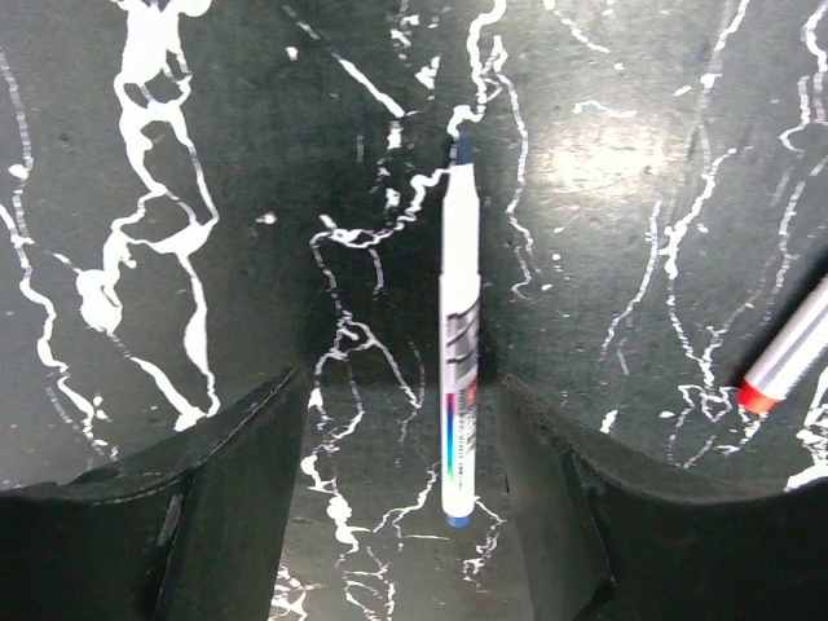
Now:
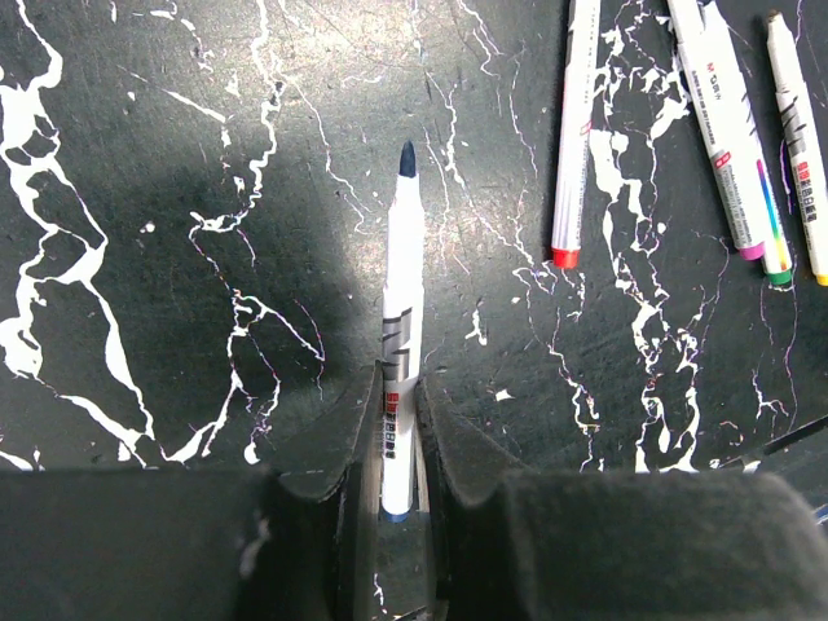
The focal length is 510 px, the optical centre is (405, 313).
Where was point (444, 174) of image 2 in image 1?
[655, 257]
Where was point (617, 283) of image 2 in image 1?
[800, 434]
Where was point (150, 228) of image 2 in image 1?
[269, 219]
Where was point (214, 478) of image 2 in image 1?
on the gripper
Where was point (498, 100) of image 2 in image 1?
[780, 185]
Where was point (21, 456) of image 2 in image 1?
[83, 395]
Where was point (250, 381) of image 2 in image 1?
[331, 402]
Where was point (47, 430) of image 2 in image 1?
[111, 382]
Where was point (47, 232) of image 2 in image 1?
[150, 191]
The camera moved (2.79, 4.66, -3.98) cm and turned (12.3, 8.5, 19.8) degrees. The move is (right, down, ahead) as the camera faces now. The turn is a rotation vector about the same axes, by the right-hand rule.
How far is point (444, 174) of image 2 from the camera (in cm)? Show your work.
Same point in image 1: (655, 257)
Lens distortion: small
Corrected for the turn = (655, 257) rotated by (-12.3, -8.5, -19.8) degrees = (552, 302)
Parallax in y = 302 - 174 = 128 px
Pixels from centre = 302 - 313 = -11 px
Depth = (focal length * move down - pixels from centre * move ahead) / parallax = (510 * 4.66 - (-11) * (-3.98)) / 128 = (2376.6 - 43.78) / 128 = 2332.82 / 128 = 18.2 cm
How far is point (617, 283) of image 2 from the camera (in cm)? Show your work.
Same point in image 1: (800, 434)
Lens distortion: small
Corrected for the turn = (800, 434) rotated by (-12.3, -8.5, -19.8) degrees = (739, 411)
Parallax in y = 411 - 283 = 128 px
Pixels from centre = 411 - 313 = 98 px
Depth = (focal length * move down - pixels from centre * move ahead) / parallax = (510 * 4.66 - 98 * (-3.98)) / 128 = (2376.6 - (-390.04)) / 128 = 2766.64 / 128 = 21.6 cm
